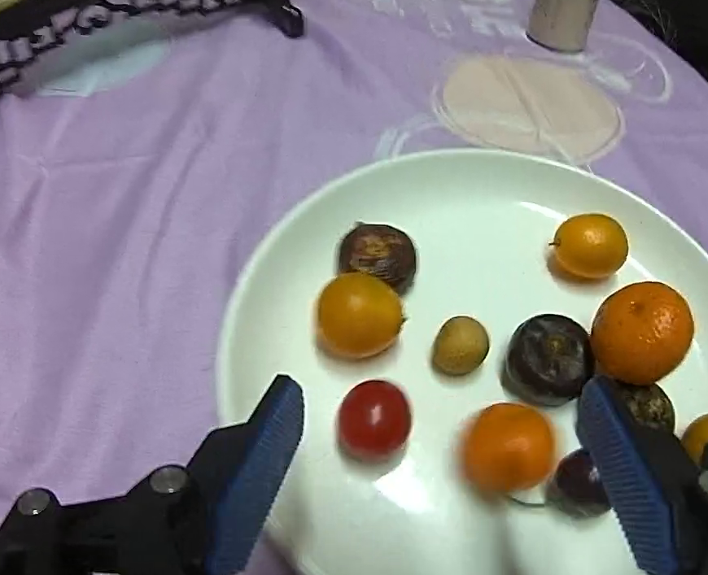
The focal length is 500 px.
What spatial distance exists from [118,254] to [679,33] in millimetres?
1416

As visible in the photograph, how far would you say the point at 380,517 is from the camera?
18.0 cm

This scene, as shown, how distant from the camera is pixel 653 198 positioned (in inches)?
11.60

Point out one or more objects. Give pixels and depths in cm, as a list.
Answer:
- pale little longan [461, 346]: 20.6 cm
- purple cloth [32, 306]: 24.2 cm
- red tomato [373, 420]: 18.1 cm
- small orange [509, 446]: 16.7 cm
- big tangerine [641, 332]: 17.0 cm

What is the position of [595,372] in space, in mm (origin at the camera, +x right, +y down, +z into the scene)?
(104, 39, 199)

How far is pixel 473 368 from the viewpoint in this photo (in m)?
0.211

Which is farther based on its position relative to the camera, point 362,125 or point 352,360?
point 362,125

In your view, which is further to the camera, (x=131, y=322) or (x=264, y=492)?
(x=131, y=322)

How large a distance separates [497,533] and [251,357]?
0.121 metres

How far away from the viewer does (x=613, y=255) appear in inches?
9.02

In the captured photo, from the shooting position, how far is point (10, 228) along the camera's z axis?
272mm

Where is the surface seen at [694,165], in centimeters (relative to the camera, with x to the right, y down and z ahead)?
(26.4, -9.4, 31.7)

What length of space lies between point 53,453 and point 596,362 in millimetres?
251

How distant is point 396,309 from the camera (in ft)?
0.685

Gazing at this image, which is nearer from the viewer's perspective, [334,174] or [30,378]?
[30,378]

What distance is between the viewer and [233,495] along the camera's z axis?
8.2 cm

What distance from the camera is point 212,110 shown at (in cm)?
35.1

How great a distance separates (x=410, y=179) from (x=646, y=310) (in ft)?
0.471
